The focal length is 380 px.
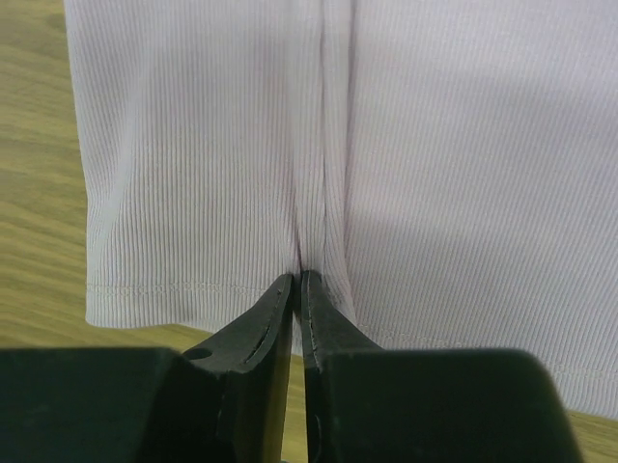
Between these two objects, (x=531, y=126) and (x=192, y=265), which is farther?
(x=192, y=265)

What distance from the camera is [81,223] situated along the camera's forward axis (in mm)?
165

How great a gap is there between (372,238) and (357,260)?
0.44 inches

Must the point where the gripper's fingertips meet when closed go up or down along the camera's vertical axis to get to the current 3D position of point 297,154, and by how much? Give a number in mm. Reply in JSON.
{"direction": "up", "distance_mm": 48}

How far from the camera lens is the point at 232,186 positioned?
14.7 cm

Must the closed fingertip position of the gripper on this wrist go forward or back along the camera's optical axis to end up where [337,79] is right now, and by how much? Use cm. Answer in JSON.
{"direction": "back", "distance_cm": 2.0}

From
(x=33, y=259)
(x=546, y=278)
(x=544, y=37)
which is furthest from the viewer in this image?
(x=33, y=259)

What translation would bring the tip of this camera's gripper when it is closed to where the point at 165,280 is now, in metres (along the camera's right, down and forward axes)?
(-0.056, 0.000, 0.010)

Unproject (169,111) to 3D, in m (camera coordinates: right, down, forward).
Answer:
(-0.052, -0.045, 0.140)

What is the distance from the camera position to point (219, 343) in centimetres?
8.1

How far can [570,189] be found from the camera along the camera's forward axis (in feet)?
0.424

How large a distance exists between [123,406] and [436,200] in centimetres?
12.6

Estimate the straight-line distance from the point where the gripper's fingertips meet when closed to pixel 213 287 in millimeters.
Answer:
39

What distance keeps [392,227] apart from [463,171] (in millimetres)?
31

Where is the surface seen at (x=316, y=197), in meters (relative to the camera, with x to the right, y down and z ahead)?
(0.002, -0.014, 0.142)

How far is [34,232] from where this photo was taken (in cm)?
17.1

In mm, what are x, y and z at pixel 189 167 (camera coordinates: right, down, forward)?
(-46, -26, 146)

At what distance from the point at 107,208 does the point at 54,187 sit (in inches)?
1.09

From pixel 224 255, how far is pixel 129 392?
0.416ft

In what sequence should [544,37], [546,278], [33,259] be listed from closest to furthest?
[544,37] → [546,278] → [33,259]

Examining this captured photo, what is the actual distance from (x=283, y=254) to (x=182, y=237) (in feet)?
0.137

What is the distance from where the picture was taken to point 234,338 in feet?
0.278

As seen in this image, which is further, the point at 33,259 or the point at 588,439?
the point at 33,259

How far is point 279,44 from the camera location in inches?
5.10

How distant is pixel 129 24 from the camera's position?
0.133 meters

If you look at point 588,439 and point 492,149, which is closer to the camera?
point 492,149

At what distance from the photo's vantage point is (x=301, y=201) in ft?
0.470
